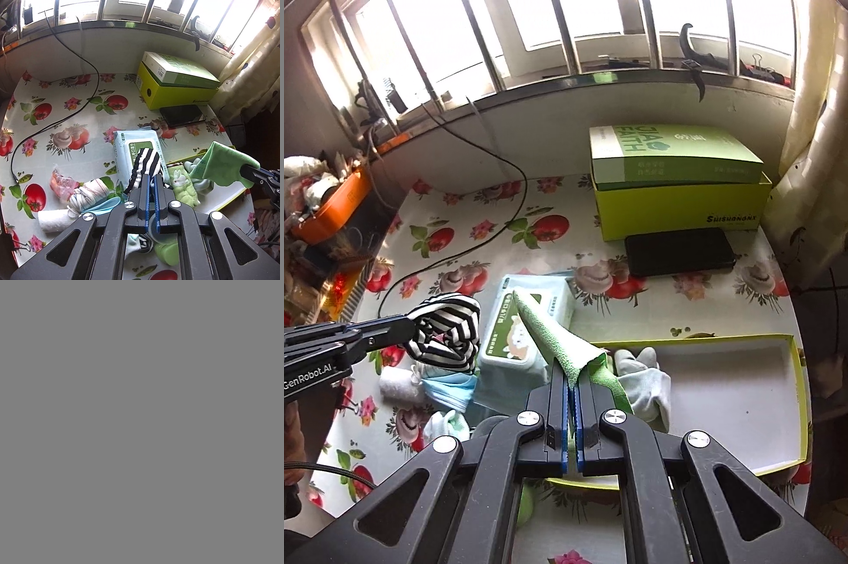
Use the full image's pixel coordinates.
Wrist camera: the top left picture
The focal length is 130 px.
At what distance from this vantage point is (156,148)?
0.888ft

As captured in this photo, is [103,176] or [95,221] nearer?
[95,221]

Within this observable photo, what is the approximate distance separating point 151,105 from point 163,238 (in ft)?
1.14

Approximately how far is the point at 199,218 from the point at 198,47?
52.7 cm

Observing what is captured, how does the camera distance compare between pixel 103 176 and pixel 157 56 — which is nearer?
pixel 103 176

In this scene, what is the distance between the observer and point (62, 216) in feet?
0.65

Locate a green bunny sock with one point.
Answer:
(182, 183)

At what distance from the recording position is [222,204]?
276mm

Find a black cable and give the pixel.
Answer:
[50,127]

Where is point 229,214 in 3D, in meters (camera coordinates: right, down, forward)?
(0.260, 0.220, 0.277)

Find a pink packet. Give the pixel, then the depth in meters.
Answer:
[61,185], 0.220 meters

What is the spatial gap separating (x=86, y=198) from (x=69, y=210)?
0.171ft

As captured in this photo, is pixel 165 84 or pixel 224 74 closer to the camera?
pixel 165 84

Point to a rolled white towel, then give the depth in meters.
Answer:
(53, 218), 0.190 meters

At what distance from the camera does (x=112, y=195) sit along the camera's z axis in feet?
0.86

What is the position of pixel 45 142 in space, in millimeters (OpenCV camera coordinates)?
(-249, 4, 286)

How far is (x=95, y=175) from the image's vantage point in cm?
27.7

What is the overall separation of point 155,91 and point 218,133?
0.28m

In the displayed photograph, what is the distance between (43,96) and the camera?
351mm

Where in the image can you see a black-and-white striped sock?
(148,164)

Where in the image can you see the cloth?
[224,163]

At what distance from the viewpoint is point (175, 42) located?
37.2cm

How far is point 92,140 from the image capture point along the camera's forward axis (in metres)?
0.32
